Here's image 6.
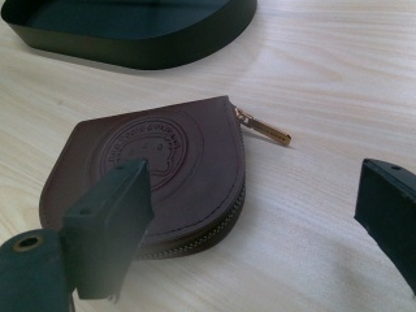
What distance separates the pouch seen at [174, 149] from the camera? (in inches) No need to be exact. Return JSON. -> {"estimate_in": 6}
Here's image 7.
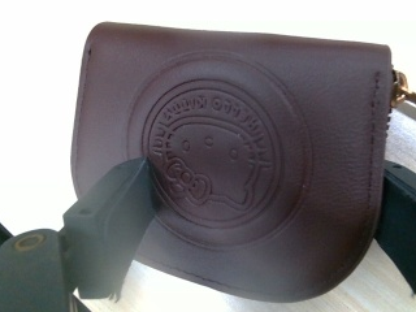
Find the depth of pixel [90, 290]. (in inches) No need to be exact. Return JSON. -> {"estimate_in": 3}
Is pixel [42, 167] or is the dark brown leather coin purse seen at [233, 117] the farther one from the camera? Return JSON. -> {"estimate": "pixel [42, 167]"}
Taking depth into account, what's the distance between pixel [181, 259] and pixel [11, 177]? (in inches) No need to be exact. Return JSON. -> {"estimate_in": 5}
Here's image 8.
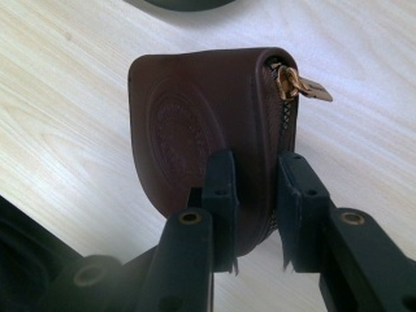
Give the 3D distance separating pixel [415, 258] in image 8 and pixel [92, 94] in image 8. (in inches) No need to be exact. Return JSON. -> {"estimate_in": 11}
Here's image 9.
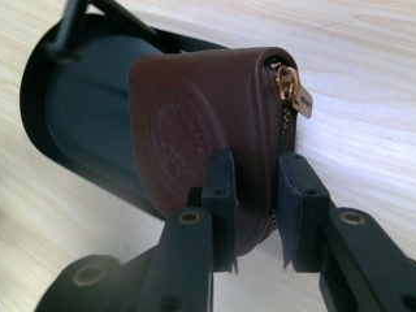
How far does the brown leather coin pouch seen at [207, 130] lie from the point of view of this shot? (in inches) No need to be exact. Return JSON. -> {"estimate_in": 4}
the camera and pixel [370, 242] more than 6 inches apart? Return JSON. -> {"estimate": false}
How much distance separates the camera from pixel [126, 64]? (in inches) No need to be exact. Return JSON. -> {"estimate_in": 12}
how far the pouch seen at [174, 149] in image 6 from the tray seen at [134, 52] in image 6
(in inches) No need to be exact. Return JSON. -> {"estimate_in": 5}
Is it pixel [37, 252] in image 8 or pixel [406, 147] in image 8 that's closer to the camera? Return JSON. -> {"estimate": "pixel [406, 147] in image 8"}
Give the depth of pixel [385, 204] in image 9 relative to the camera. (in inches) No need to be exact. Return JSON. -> {"estimate_in": 8}
